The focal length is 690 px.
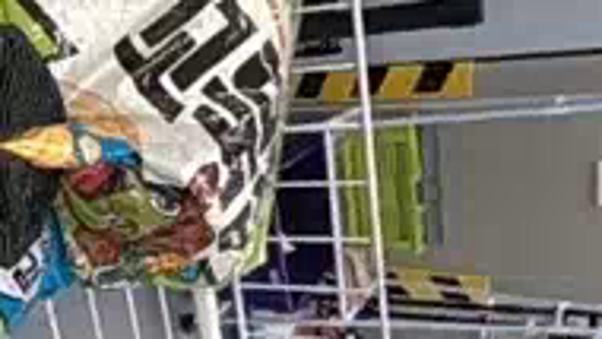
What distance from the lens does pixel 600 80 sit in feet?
6.043

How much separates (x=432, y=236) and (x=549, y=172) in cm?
39.0

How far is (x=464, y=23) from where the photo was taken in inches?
56.55

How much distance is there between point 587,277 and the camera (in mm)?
1932

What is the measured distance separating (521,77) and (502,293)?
0.634 meters

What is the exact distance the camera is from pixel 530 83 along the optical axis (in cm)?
191.4

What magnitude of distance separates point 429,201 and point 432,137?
17.5 cm

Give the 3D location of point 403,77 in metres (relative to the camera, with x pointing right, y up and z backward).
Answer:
(0.303, 0.273, -2.024)

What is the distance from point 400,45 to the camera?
2.074m

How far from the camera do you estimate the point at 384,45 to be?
2.091 metres

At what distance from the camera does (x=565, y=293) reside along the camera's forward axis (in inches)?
77.35

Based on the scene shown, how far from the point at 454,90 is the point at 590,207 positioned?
49.3 cm

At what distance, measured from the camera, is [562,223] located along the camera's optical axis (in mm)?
1937

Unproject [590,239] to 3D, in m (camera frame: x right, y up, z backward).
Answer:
(0.801, -0.192, -1.911)
